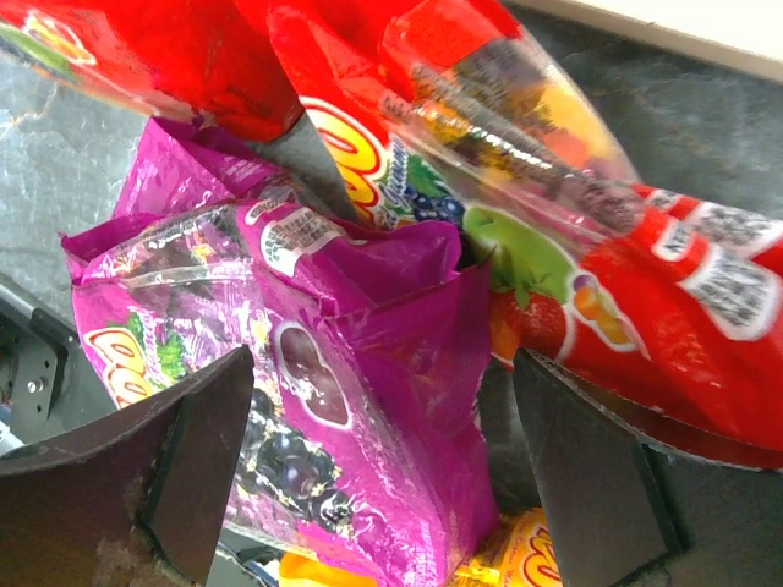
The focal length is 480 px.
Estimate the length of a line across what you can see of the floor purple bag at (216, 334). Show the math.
Actual size ≈ 15.0 cm
Endpoints: (72, 284), (475, 425)
Apparent size = √((475 − 72)² + (425 − 284)²) = 427 px
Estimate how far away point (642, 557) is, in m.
0.08
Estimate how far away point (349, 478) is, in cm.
15.6
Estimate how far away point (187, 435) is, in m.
0.10
